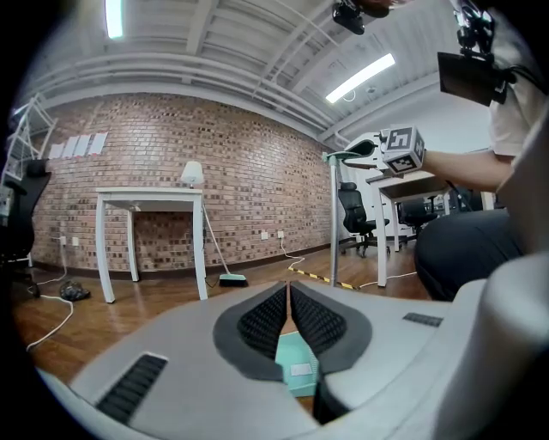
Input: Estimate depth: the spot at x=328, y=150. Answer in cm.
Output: 280.9 cm
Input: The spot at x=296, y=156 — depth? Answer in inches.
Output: 84.5 in
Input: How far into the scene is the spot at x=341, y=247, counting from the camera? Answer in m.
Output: 2.250 m
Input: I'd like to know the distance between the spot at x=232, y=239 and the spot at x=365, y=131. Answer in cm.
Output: 345.8 cm
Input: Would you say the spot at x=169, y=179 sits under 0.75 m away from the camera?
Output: no
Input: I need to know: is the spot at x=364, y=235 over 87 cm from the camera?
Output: yes
